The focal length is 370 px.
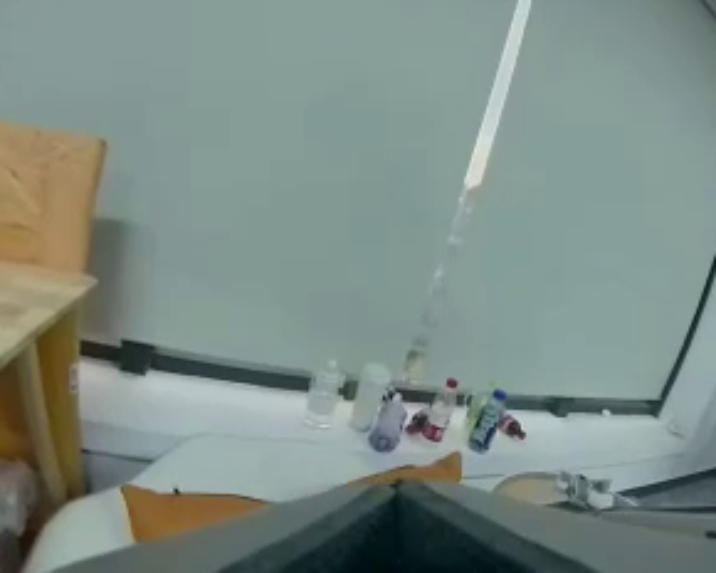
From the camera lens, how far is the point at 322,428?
988 mm

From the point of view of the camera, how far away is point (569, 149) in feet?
3.659

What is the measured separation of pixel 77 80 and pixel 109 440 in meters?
0.870

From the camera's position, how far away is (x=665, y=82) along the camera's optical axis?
3.773 ft

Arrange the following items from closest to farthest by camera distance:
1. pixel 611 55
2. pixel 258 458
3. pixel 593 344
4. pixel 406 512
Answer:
pixel 406 512 < pixel 258 458 < pixel 611 55 < pixel 593 344

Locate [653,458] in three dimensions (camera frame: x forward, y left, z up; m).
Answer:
(1.402, -1.437, -0.841)

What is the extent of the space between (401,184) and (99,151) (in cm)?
72.6

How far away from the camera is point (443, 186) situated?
1.044 metres

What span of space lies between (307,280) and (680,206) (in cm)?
168.2

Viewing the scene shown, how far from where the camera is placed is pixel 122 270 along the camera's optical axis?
0.891m

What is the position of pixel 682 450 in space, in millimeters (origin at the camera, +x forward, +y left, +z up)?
(1551, -1824, -926)

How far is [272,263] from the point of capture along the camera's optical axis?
0.985m

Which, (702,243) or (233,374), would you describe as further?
(702,243)

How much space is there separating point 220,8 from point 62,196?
579mm

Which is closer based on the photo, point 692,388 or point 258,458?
point 258,458

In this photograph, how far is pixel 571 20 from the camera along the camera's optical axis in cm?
99.1

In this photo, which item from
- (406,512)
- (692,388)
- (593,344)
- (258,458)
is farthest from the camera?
(692,388)

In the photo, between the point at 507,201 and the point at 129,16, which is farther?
the point at 507,201

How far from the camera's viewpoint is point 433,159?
1.017m

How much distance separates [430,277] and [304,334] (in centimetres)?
41.2

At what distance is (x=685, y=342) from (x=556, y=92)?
66.35 inches

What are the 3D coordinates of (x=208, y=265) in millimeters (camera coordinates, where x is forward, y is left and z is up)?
(945, 390, 56)

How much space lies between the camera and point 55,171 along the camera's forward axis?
603 millimetres
